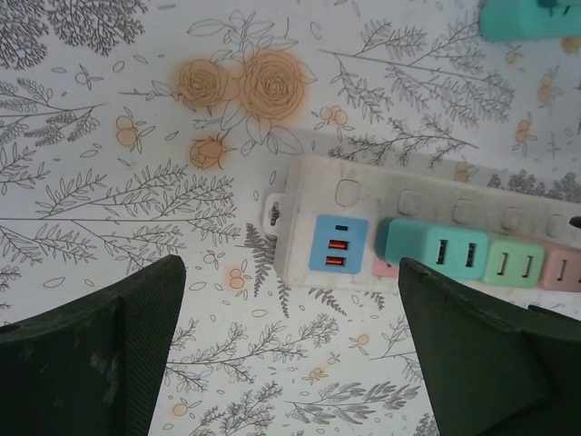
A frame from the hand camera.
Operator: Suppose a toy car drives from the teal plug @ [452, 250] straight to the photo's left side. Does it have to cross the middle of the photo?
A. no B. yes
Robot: B.
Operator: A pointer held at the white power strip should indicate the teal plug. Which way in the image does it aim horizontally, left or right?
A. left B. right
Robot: B.
